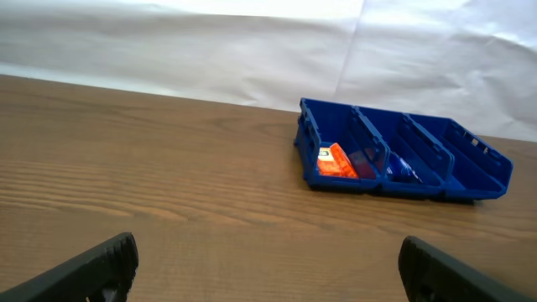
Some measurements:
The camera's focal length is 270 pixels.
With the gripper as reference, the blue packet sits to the right.
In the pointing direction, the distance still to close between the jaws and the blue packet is 11.8 inches.
